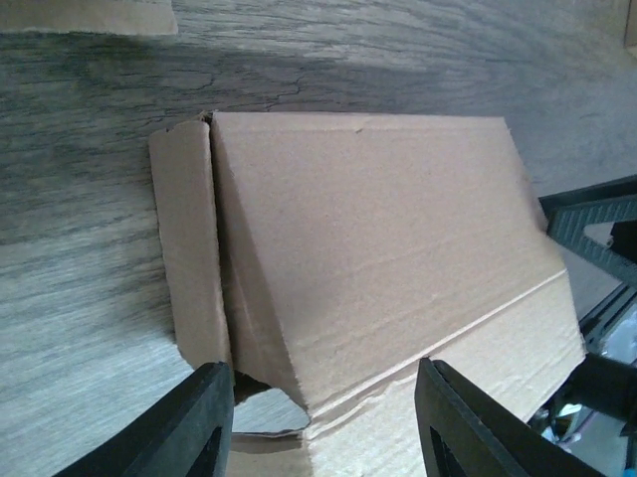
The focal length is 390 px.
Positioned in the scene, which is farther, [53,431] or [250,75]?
[250,75]

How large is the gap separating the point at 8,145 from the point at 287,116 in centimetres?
9.3

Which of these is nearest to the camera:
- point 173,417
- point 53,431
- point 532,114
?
point 173,417

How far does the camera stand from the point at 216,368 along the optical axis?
0.283 feet

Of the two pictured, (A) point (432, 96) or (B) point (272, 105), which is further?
(A) point (432, 96)

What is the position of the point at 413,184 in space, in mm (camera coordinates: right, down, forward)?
(35, -22, 152)

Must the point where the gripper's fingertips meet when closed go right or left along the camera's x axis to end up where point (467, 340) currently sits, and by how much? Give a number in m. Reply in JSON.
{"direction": "right", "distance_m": 0.053}

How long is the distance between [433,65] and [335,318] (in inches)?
8.20

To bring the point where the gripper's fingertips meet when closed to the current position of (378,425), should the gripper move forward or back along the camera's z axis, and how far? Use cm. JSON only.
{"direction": "forward", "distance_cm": 1.9}

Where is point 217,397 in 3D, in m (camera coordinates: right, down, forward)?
(-0.022, 0.033, 0.083)

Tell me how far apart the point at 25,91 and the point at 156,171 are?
0.047m

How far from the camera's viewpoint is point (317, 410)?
0.103 m

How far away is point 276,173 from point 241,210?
1.7 cm

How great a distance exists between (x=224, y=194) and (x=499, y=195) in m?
0.138

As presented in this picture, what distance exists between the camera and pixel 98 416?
15.4cm

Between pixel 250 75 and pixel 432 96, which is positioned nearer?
pixel 250 75

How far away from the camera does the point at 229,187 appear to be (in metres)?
0.109

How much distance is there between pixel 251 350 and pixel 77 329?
7.9cm

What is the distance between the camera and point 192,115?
16.3 cm

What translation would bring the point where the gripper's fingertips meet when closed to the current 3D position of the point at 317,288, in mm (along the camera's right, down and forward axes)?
(-2, -21, 18)

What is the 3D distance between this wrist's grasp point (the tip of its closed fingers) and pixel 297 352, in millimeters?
13

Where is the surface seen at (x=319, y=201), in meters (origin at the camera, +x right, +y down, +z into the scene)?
(-0.001, -0.013, 0.123)

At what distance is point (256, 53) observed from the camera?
177mm

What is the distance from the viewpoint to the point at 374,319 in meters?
0.122

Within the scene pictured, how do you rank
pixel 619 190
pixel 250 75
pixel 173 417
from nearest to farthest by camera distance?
1. pixel 173 417
2. pixel 250 75
3. pixel 619 190

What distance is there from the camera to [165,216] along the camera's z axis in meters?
0.149

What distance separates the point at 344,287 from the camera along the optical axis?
0.119m
